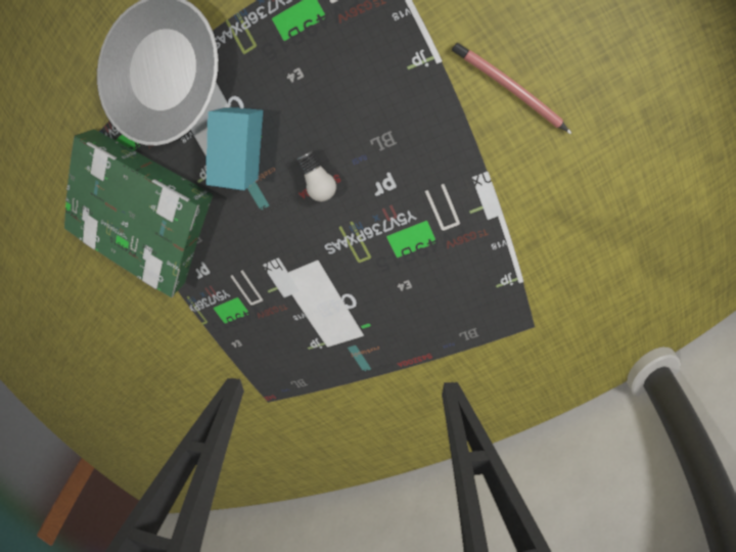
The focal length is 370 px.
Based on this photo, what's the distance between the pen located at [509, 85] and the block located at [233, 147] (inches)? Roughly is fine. approximately 10 in
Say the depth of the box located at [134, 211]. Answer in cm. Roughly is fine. approximately 35 cm
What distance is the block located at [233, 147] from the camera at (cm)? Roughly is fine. approximately 31 cm
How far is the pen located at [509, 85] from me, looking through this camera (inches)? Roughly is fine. approximately 11 in
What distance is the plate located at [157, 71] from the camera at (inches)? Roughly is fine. approximately 12 in
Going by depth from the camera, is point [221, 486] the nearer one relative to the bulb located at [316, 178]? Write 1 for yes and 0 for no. 0
